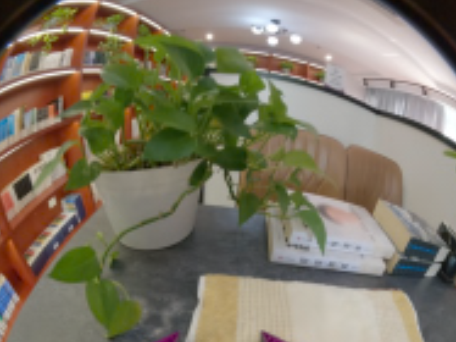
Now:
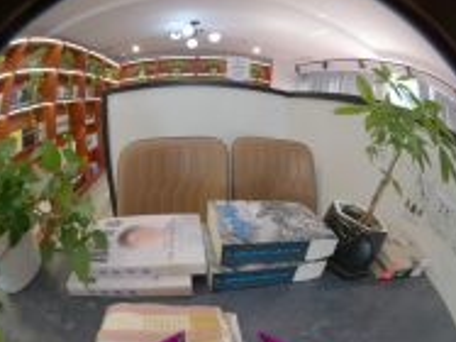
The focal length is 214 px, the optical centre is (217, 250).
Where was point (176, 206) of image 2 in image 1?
hidden
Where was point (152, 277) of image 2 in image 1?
[359, 254]
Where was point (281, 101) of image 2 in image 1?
[371, 116]
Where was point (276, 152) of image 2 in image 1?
[377, 165]
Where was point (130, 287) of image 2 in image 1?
[343, 260]
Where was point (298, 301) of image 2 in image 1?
[429, 291]
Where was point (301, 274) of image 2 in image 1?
[429, 271]
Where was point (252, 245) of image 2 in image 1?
[422, 242]
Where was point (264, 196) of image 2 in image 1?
[364, 203]
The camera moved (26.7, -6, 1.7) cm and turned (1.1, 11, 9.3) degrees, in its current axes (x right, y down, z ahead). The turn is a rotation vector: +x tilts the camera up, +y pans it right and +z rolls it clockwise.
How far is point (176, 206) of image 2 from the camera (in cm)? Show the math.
In image 1: hidden, so can't triangulate
Depth: about 78.2 cm
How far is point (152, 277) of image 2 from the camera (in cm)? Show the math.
In image 1: (359, 254)
Lens distortion: too large to triangulate
Depth: about 31.2 cm
